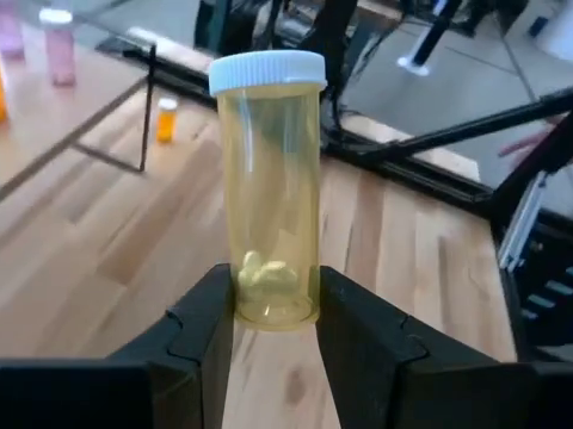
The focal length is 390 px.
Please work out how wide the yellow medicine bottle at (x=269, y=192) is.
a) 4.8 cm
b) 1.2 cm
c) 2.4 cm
c) 2.4 cm
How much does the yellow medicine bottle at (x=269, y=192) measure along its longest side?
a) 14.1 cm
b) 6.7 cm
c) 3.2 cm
b) 6.7 cm
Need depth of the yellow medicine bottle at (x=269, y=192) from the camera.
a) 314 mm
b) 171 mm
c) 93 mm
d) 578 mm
c) 93 mm
